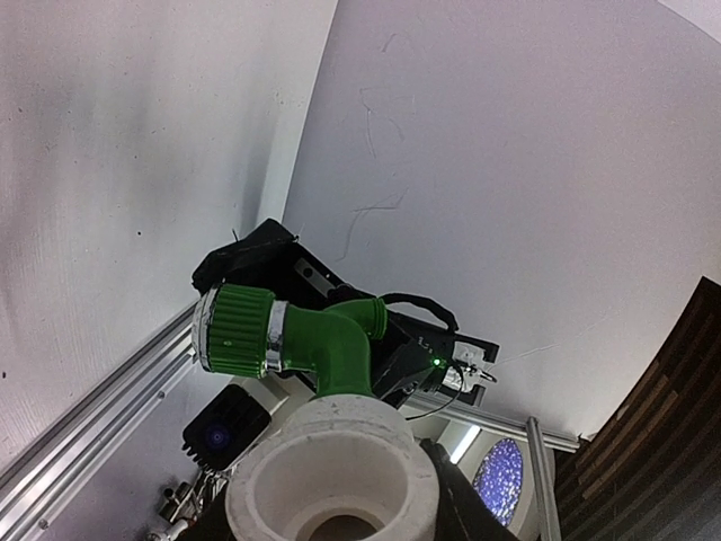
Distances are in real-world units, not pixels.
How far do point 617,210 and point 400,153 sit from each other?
18.43 inches

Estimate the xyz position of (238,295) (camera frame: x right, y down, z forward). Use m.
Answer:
(-0.045, 0.013, 0.149)

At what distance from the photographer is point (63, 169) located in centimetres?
22.5

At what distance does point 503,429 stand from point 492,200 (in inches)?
23.40

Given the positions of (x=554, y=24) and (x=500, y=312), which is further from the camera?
(x=500, y=312)

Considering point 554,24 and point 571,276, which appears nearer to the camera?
point 554,24

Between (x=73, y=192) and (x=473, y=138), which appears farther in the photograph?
(x=473, y=138)

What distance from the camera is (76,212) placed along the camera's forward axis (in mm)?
253

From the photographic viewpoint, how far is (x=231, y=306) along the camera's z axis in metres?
0.146

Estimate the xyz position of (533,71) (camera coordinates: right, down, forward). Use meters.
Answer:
(0.343, -0.361, 0.604)

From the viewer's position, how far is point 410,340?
8.17 inches

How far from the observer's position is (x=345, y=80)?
68.9 centimetres

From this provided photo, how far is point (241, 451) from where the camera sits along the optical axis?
0.199 m

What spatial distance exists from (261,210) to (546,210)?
1.801 ft

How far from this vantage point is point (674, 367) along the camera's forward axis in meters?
1.660

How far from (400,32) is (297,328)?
0.683m

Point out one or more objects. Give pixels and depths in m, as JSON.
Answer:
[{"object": "tap", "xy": [321, 344], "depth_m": 0.143}, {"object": "fitting", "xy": [329, 457], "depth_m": 0.082}]

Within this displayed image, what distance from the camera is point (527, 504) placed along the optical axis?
225.4cm
